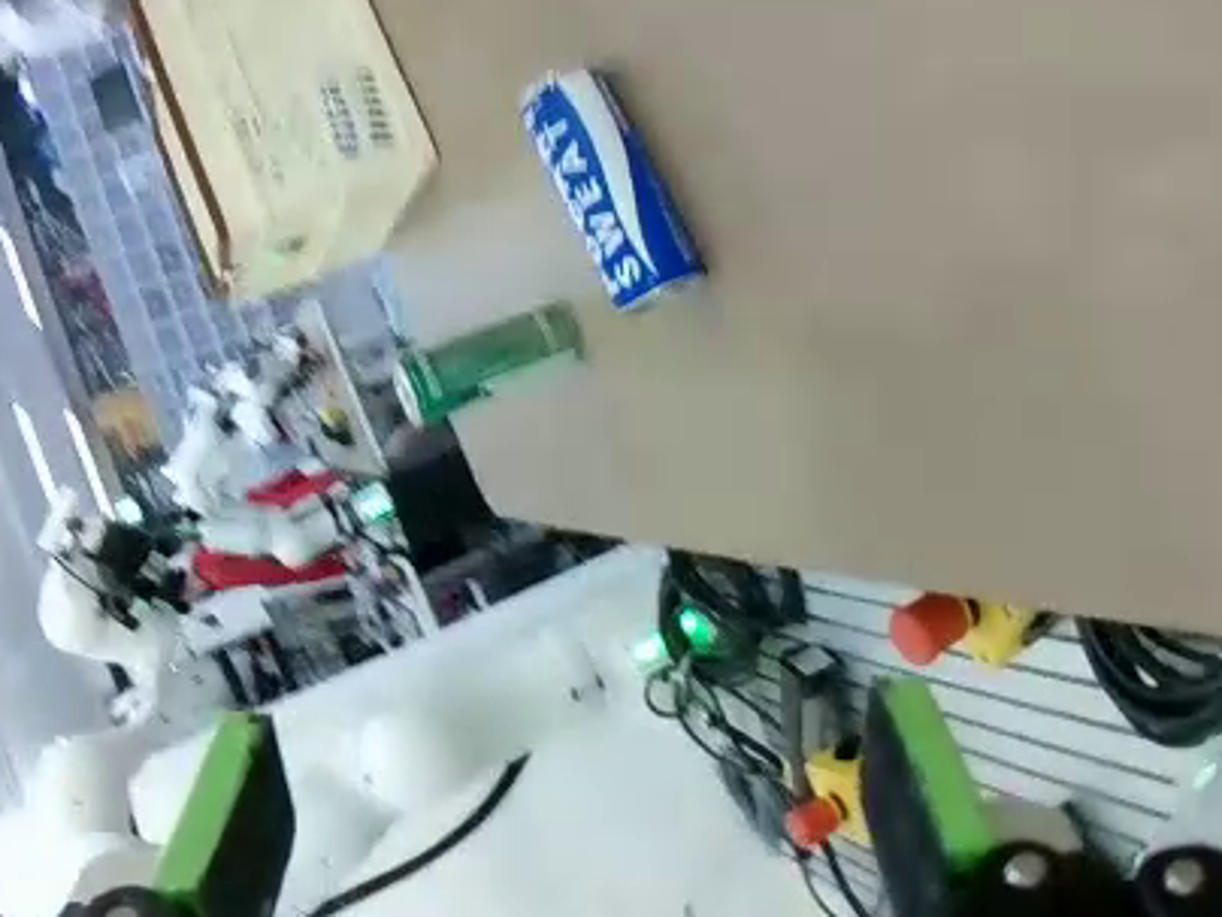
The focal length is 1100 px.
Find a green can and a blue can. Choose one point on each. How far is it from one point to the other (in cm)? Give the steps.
Green can: at (446, 376), depth ≈ 72.6 cm
Blue can: at (600, 167), depth ≈ 55.1 cm
Difference in the image plane ≈ 13.8 cm
Depth difference = 72.6 − 55.1 = 17.5 cm
Distance = √(difference in the image plane² + depth difference²) = √(13.8² + 17.5²) = 22.3 cm
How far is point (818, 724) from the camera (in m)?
0.864
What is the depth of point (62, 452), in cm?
474.8
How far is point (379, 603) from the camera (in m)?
3.162
